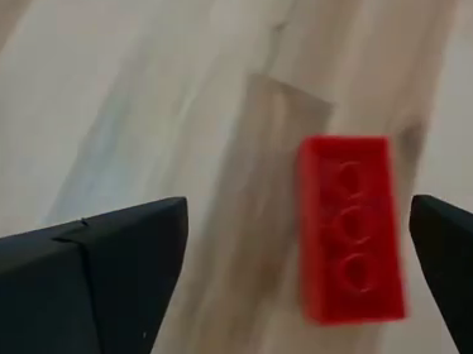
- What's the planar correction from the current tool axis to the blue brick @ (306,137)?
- I don't see any blue brick in this image.
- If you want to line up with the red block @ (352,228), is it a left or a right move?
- My answer: right.
